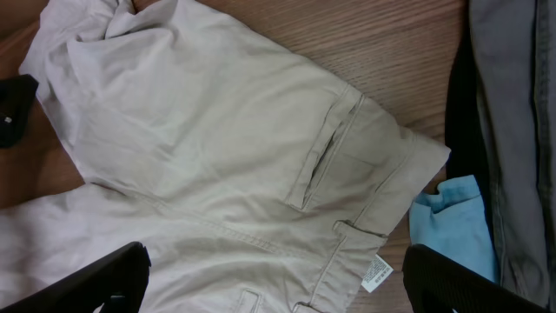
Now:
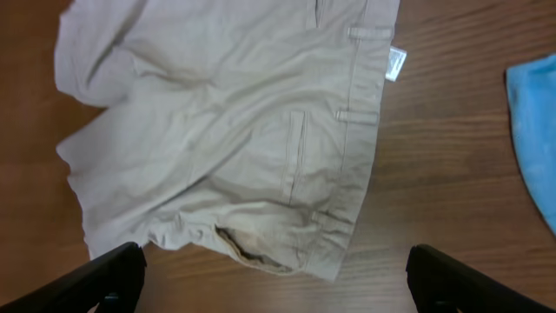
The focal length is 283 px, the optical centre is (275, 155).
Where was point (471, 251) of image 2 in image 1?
out of view
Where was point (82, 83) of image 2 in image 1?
out of view
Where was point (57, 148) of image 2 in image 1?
out of view
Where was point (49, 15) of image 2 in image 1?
out of view
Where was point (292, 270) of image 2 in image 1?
out of view
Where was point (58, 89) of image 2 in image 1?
out of view
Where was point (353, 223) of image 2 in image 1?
out of view
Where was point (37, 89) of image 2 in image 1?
out of view
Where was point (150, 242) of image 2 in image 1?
out of view
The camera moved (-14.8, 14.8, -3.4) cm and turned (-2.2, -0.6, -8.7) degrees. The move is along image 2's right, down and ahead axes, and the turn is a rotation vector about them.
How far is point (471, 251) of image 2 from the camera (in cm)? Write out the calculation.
In image 1: out of view, so can't triangulate
Estimated depth ≈ 34.6 cm
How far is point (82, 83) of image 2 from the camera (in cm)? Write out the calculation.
In image 1: out of view, so can't triangulate
Estimated depth ≈ 49.3 cm
